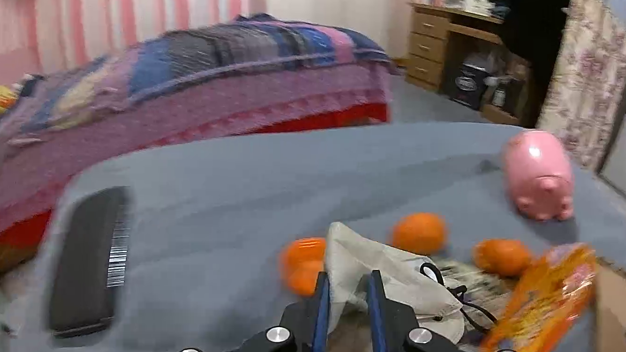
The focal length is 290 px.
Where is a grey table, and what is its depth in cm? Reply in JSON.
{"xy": [198, 216], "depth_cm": 22.5}
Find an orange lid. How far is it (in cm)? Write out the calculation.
Location: (301, 256)
Endpoints: (298, 295), (303, 238)
Size in the image = √((303 − 298)² + (295 − 238)²) = 57 px
True size ≈ 3.9 cm
Distance from the camera = focal length × true size / size in the image = 290 × 3.9 / 57 = 19.8 cm
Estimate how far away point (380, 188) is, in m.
0.26
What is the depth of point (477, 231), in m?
0.23
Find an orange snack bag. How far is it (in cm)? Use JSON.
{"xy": [543, 305], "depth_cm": 15.6}
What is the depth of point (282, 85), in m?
0.95
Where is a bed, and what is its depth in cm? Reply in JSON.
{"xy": [161, 75], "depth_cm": 73.0}
